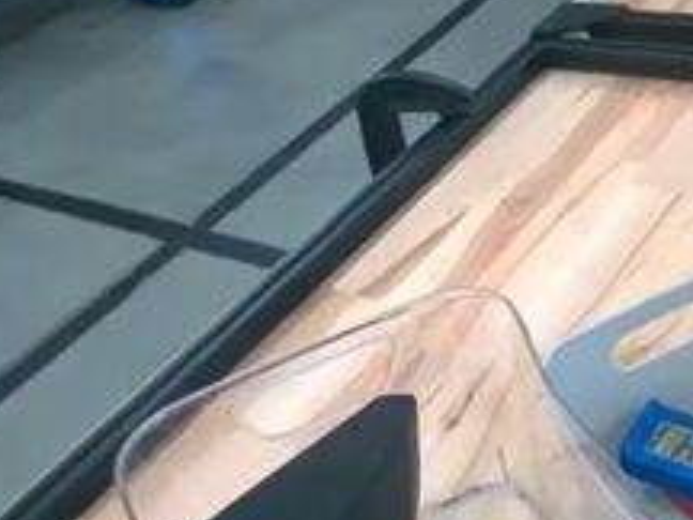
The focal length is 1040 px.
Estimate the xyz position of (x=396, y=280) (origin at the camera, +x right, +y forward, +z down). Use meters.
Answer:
(0.034, 0.659, 0.013)

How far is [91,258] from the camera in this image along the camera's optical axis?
2.661 meters

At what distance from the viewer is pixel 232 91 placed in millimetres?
3327

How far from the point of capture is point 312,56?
11.253 feet

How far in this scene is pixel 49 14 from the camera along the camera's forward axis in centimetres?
438.6

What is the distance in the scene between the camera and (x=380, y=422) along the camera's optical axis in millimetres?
97

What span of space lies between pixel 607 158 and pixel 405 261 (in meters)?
0.168

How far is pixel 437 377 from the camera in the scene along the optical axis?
0.573 metres

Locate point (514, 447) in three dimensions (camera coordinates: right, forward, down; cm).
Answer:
(8.5, 51.1, 9.3)

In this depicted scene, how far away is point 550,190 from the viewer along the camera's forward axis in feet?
2.302

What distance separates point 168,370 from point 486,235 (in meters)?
0.216

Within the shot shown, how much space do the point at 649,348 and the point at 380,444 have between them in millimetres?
404

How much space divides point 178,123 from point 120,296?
899 millimetres

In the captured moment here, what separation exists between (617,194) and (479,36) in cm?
263.6

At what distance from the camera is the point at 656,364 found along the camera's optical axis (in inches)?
18.04

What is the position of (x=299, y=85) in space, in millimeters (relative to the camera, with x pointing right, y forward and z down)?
(-130, 3256, -539)

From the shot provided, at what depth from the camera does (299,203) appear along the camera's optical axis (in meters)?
2.642

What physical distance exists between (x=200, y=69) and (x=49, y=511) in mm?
3111
